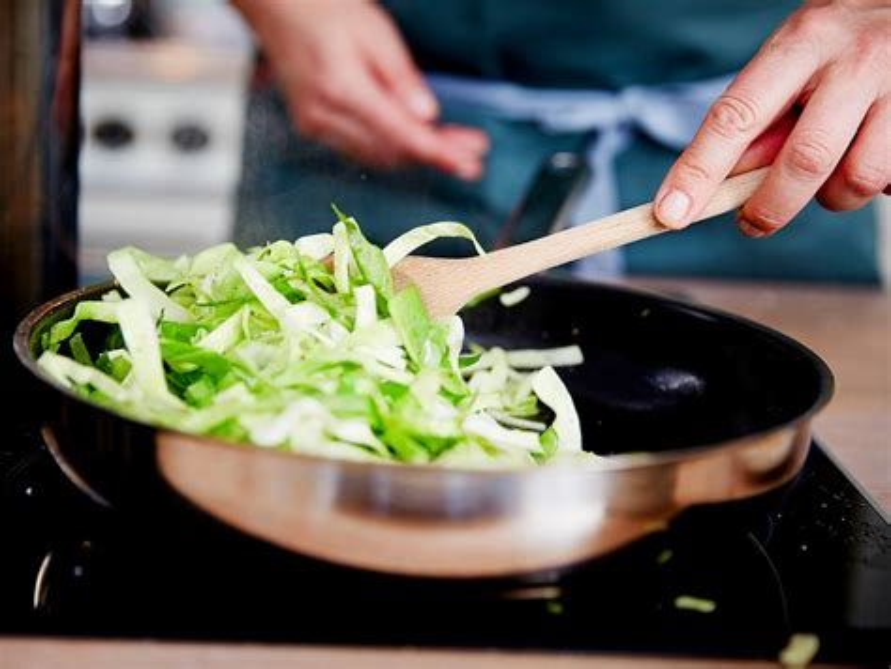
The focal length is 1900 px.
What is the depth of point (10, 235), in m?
0.811
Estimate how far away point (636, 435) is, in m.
0.792
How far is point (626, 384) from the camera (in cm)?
82.4
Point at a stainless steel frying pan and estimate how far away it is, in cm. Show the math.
Location: (495, 523)
Edge pixels: (72, 478), (828, 399)
Size in the image = sqrt((828 - 72)**2 + (478 - 399)**2) = 760 px
Physical size ~ 24.0 cm
Depth = focal length * physical size / size in the image = 1900 * 24.0 / 760 = 60.0 cm
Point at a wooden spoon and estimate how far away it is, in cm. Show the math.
Location: (547, 250)
Edge pixels: (397, 284), (762, 179)
Size in the image = sqrt((762 - 397)**2 + (284 - 179)**2) = 380 px
Physical size ~ 15.2 cm
Depth = focal length * physical size / size in the image = 1900 * 15.2 / 380 = 76.0 cm
